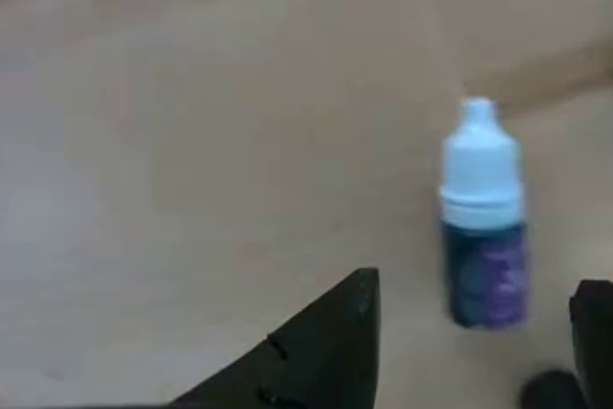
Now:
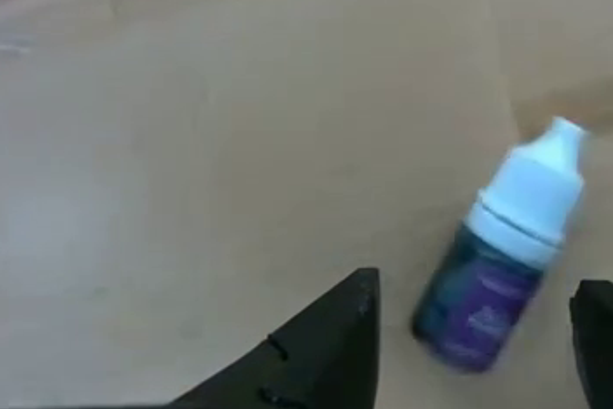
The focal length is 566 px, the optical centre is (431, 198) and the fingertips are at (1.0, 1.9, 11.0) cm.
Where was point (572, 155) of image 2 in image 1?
[501, 133]
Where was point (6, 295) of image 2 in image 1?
[10, 275]
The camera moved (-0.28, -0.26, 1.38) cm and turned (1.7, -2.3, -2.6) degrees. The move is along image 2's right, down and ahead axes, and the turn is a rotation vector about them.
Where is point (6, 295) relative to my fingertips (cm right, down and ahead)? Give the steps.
Match in image 1: (10, 275)
Lens distortion: small
With the camera's turn undone = (10, 275) rotated by (-1.7, 2.3, 2.6) degrees = (39, 271)
Shift in x = 39 - 6 = 33 px
Pixels from centre = 39 - 431 = -392 px
Depth = (focal length * move right - pixels from centre * move ahead) / shift = (566 * (-0.28) - (-392) * 1.38) / 33 = (-158.48 - (-540.96)) / 33 = 382.48 / 33 = 11.6 cm
Right of the camera = (x - centre x) * depth / focal length = (6 - 431) * 11.6 / 566 = -8.7 cm
Down from the camera = (y - centre y) * depth / focal length = (295 - 198) * 11.6 / 566 = 2.0 cm
From the fingertips = (right, down, depth) - fingertips = (-8.7, 2.0, 11.6) - (1.0, 1.9, 11.0) = (-9.7, 0.1, 0.6) cm
Would the fingertips close on that exact spot? no
